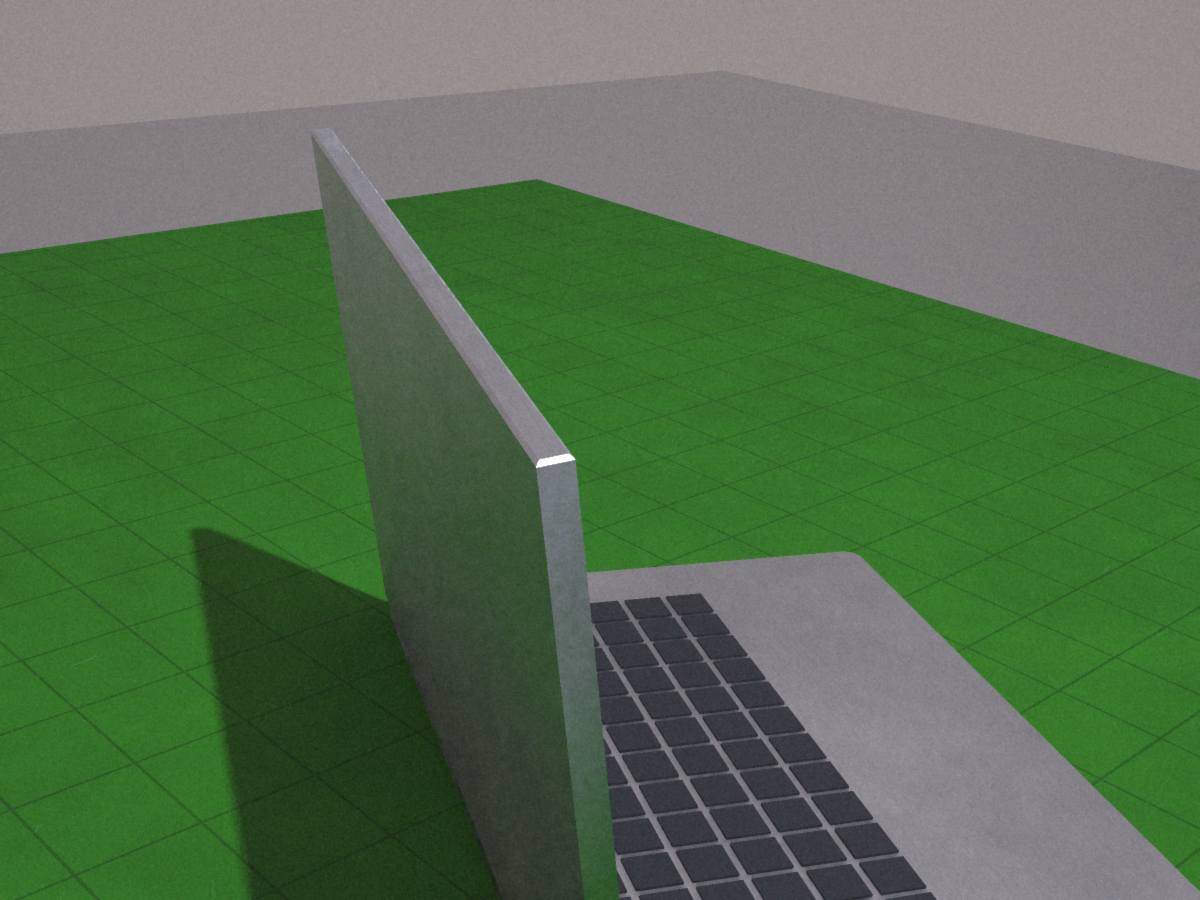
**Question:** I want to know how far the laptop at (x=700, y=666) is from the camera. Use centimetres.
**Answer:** 62.8 centimeters

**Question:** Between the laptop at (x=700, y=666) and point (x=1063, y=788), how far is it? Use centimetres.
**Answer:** 14.5 centimeters

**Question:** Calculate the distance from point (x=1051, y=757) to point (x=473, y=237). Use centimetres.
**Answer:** 79.4 centimeters

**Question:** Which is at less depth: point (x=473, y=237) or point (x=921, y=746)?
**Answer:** Point (x=921, y=746)

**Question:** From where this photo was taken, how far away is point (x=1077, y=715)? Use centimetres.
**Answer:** 63.6 centimeters

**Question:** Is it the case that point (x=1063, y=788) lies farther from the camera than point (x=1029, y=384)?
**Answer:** No

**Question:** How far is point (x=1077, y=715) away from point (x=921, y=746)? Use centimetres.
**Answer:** 9.0 centimeters

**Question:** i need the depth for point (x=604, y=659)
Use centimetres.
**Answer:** 62.8 centimeters

